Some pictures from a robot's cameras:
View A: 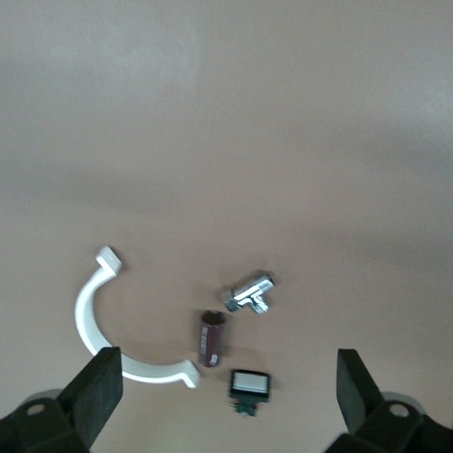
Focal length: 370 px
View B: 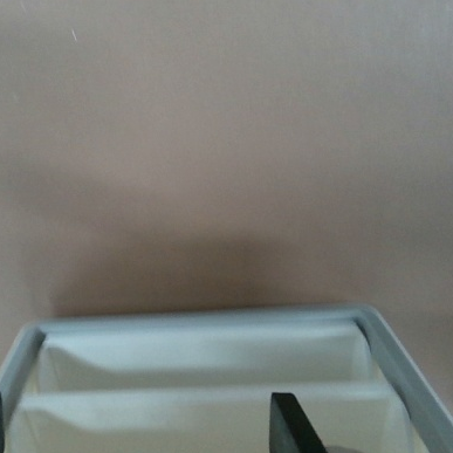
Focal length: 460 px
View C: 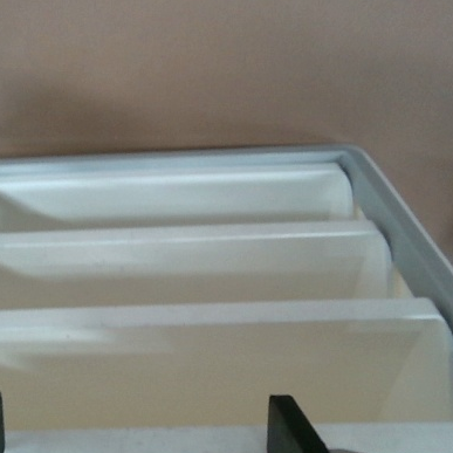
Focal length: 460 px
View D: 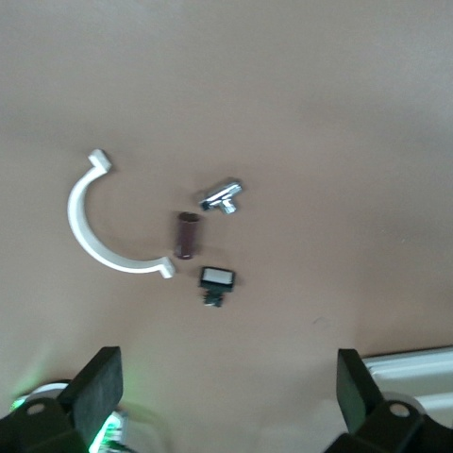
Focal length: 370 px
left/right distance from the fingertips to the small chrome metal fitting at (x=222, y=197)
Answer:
left by 3cm
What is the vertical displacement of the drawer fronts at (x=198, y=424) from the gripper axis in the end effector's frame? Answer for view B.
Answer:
down by 7cm
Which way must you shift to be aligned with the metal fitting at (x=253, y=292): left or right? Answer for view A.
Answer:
right
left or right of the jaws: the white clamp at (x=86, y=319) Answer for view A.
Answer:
left
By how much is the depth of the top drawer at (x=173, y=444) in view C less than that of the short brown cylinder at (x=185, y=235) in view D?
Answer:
34cm
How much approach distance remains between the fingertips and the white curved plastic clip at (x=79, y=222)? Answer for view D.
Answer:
34cm
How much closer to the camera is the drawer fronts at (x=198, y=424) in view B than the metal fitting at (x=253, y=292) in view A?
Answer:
10cm
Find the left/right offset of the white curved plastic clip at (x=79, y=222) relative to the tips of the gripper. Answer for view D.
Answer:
left by 23cm
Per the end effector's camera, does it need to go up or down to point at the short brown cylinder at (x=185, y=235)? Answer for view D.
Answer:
up
